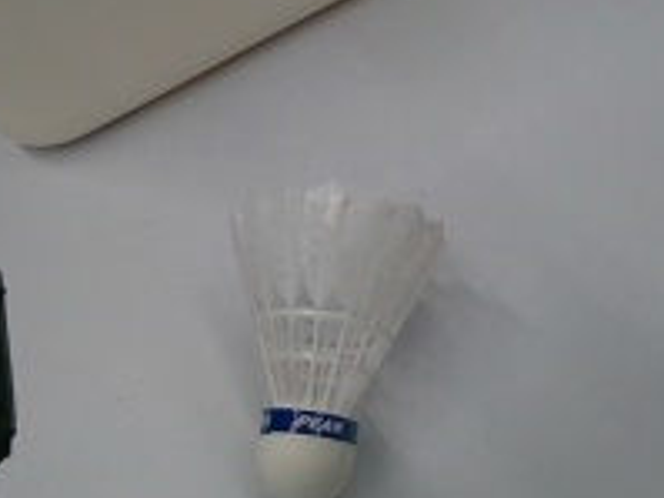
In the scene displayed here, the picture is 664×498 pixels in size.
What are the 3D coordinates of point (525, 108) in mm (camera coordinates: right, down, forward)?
(73, -53, 279)

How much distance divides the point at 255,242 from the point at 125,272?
3.20 inches

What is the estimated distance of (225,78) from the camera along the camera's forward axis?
31.8 cm

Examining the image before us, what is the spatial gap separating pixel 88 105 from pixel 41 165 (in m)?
0.036

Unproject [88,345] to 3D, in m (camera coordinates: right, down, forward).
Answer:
(-0.082, 0.033, 0.240)

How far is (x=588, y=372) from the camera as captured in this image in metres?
0.209

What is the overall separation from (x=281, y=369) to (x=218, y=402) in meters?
0.039

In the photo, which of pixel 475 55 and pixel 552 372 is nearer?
pixel 552 372

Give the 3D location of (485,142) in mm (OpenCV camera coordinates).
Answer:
(56, -39, 271)

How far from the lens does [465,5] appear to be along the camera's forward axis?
1.064 ft

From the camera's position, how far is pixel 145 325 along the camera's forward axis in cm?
24.2

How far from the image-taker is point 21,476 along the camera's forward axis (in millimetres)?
213

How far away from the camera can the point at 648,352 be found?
211mm

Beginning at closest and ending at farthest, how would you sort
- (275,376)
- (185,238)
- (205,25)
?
1. (275,376)
2. (185,238)
3. (205,25)

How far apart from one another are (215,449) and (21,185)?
15.3 cm

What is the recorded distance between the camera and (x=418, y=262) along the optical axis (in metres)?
0.198

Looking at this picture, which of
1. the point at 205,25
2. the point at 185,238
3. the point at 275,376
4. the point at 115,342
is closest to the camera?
the point at 275,376

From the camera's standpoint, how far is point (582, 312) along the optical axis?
22.2 cm

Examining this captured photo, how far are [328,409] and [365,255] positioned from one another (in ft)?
0.133

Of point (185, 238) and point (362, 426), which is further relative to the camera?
point (185, 238)

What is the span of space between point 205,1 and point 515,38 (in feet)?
0.422

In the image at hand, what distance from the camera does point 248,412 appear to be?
0.711 ft

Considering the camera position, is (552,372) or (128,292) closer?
(552,372)
